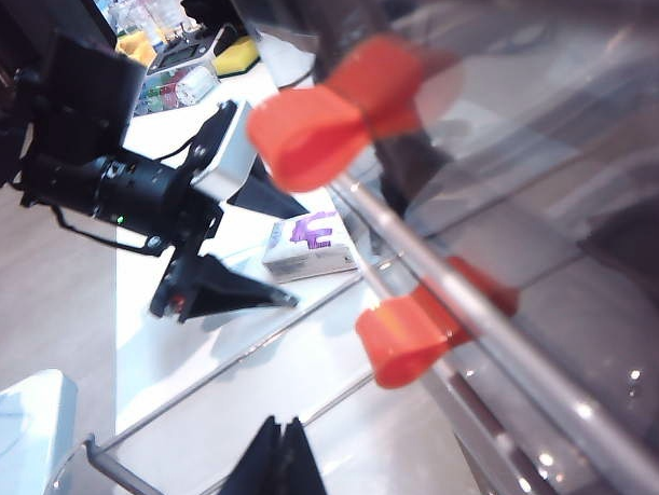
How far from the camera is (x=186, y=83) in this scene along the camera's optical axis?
836 millimetres

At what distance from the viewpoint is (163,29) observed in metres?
1.253

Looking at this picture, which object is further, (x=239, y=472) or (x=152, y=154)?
(x=152, y=154)

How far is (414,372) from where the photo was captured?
85 millimetres

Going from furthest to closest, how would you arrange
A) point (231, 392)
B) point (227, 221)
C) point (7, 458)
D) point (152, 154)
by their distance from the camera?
point (152, 154) > point (227, 221) > point (7, 458) > point (231, 392)

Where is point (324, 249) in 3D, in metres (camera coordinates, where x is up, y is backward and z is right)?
(-0.002, -0.364, -0.004)

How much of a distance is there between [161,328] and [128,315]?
0.051 m

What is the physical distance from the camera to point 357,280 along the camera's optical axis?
0.368 m

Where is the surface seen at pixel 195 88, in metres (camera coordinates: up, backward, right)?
(0.273, -0.847, -0.230)

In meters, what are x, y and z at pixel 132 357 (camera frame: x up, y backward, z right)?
(-0.090, -0.403, -0.161)

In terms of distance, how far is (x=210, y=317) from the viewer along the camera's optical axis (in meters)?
0.403

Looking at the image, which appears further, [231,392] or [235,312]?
[235,312]

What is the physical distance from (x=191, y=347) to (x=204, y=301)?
0.056m

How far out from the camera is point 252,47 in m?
0.893

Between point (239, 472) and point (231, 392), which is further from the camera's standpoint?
point (231, 392)

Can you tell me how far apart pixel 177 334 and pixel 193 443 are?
109mm

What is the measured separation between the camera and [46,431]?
391 millimetres

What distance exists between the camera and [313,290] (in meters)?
0.381

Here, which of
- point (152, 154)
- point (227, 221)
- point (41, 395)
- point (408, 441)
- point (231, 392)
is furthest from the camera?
point (152, 154)

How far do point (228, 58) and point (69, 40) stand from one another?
659mm

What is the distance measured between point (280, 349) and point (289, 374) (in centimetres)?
2.5

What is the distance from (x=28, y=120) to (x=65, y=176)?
0.039 m

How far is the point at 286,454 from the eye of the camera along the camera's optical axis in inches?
3.41
